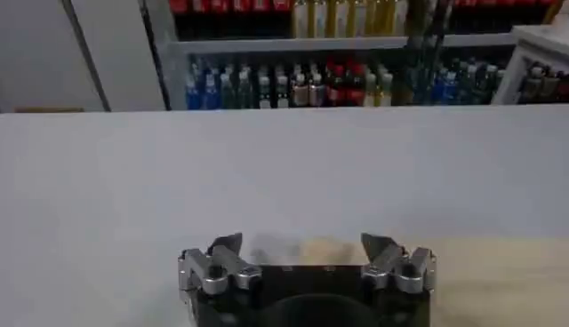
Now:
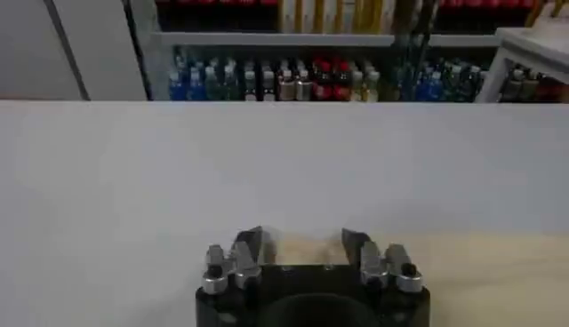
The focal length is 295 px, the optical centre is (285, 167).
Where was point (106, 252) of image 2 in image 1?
[141, 253]
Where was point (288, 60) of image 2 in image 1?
[301, 65]
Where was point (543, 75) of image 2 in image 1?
[565, 73]
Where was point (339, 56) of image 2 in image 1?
[352, 59]
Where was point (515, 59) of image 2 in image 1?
[533, 57]
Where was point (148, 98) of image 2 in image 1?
[166, 105]
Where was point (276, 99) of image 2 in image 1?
[290, 103]
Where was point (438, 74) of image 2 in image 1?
[453, 74]
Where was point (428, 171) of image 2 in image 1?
[443, 174]
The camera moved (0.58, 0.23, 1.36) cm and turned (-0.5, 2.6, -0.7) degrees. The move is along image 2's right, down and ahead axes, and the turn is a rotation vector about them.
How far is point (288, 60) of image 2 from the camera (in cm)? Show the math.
Match in image 1: (301, 65)
Lens distortion: small
Without the rotation = (301, 65) rotated by (0.5, -2.6, 0.7) degrees = (289, 62)
Disparity in y = 62 - 60 = 2 px, too small to triangulate
Depth by eye ≈ 127.0 cm
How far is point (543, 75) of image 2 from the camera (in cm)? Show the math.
Match in image 1: (565, 73)
Lens distortion: small
Without the rotation = (565, 73) rotated by (0.5, -2.6, 0.7) degrees = (542, 77)
Disparity in y = 77 - 75 = 2 px, too small to triangulate
Depth by eye ≈ 121.5 cm
